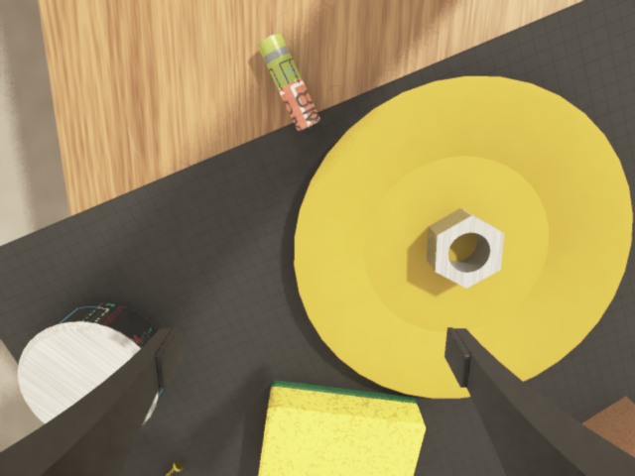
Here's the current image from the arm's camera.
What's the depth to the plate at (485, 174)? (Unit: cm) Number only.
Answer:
26
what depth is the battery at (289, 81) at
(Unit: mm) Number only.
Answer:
230
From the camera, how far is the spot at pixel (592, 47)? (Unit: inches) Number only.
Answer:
9
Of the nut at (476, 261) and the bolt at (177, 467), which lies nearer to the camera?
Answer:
nut
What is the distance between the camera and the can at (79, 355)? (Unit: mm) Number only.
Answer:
252
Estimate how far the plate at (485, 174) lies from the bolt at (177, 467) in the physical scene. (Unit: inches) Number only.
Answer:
12
